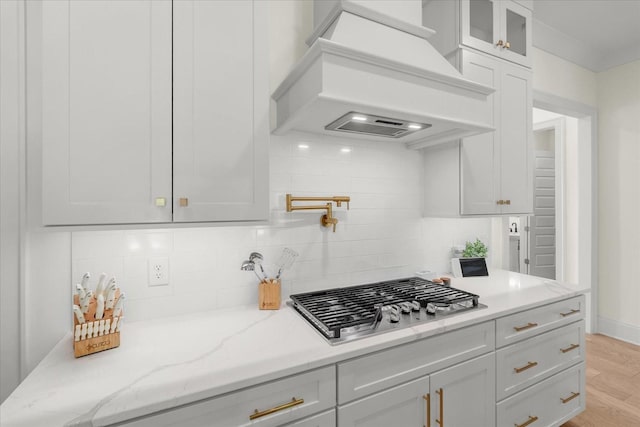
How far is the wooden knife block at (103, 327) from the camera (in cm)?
115.4
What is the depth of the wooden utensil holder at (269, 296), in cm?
162.1
